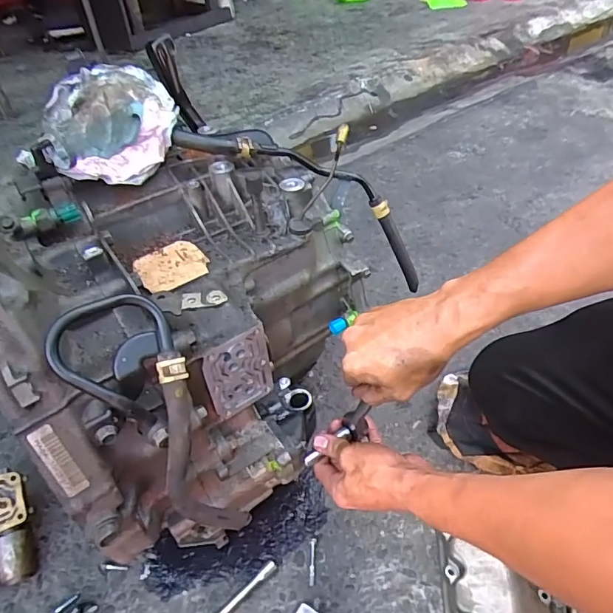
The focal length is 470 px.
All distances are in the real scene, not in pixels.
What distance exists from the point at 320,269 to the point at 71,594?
1.575 ft

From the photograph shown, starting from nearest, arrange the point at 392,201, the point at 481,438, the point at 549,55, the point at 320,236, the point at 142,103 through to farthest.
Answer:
the point at 142,103 → the point at 320,236 → the point at 481,438 → the point at 392,201 → the point at 549,55

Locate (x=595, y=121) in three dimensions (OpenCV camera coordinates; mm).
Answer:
(839, -537, 1355)

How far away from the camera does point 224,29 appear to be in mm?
2049

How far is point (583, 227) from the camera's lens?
1.101 ft

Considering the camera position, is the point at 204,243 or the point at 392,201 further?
the point at 392,201

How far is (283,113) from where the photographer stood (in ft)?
4.99

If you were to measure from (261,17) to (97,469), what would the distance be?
2.42 metres

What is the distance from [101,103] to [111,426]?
34.2 centimetres

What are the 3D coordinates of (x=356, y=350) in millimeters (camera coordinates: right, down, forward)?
(43, 38, 402)

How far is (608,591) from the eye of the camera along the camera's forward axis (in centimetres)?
23.7

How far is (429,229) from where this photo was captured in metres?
1.02

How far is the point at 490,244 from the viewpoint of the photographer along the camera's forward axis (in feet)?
3.18

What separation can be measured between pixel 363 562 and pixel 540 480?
325 mm

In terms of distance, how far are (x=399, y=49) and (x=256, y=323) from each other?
6.147ft

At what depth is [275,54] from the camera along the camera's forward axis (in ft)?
6.28

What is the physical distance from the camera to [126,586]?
552 mm

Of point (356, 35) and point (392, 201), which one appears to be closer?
point (392, 201)

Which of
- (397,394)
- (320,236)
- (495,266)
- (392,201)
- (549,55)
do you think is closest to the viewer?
(495,266)

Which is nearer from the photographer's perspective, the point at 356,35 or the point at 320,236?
the point at 320,236

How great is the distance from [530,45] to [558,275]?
2.13 metres

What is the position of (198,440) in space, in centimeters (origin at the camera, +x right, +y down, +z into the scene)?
(-10.1, 12.5, 43.7)

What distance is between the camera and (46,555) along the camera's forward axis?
579 mm
